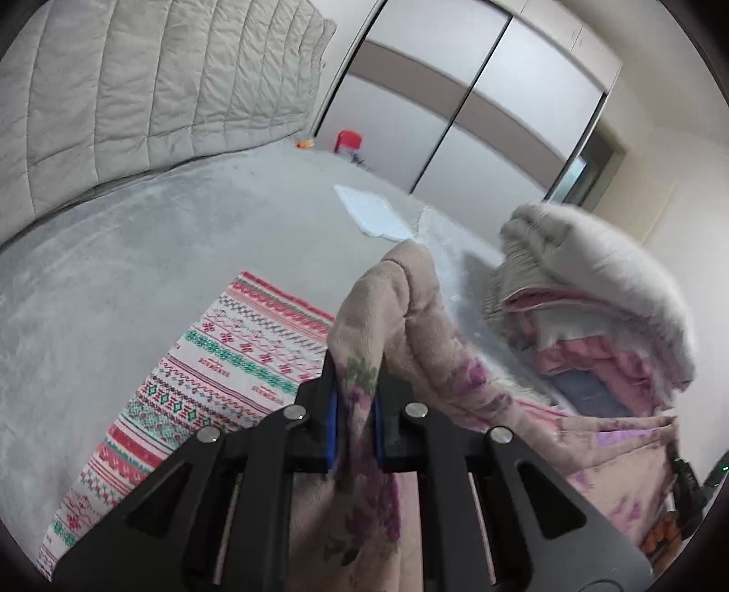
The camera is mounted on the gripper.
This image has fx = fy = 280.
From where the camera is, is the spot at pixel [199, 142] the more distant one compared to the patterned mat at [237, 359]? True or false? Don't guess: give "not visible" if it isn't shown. True.
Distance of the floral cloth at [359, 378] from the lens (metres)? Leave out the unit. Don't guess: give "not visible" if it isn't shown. 0.093
